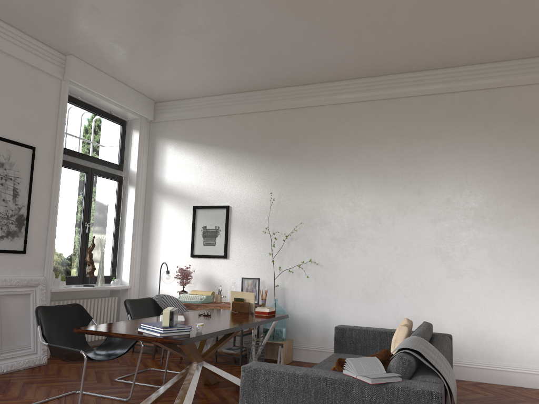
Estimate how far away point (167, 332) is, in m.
3.619
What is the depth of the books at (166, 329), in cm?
363.9
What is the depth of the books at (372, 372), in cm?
281.5
